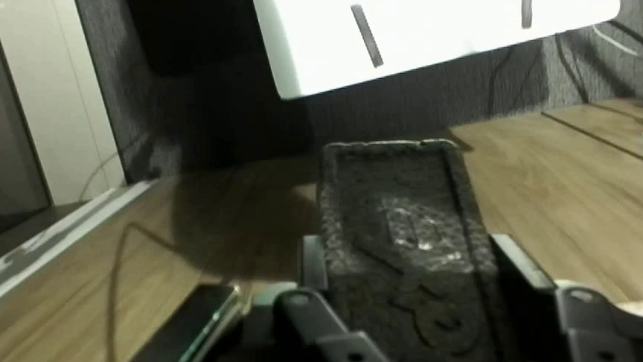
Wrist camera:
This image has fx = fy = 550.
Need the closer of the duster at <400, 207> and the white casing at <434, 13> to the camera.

The duster.

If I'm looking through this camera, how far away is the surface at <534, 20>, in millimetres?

Roughly 478 millimetres.

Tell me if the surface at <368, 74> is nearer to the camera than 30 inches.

Yes.

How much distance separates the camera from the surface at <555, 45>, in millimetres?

Roughly 1184 millimetres.

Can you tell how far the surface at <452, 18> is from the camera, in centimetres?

Roughly 48 centimetres.

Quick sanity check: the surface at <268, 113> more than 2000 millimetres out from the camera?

No.

